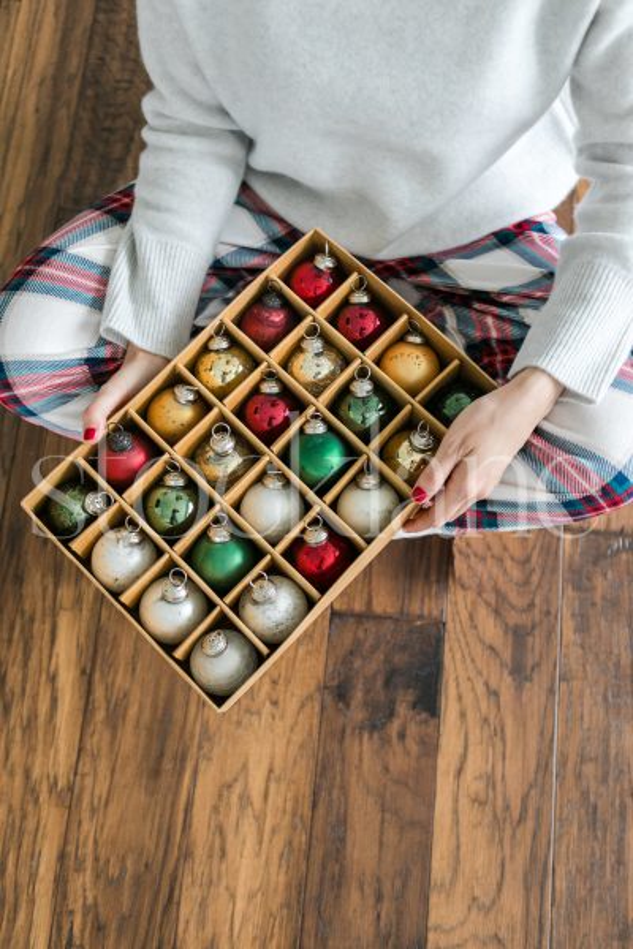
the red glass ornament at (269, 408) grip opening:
2.1 inches
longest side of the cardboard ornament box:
12.9 inches
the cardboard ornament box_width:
8.6 inches
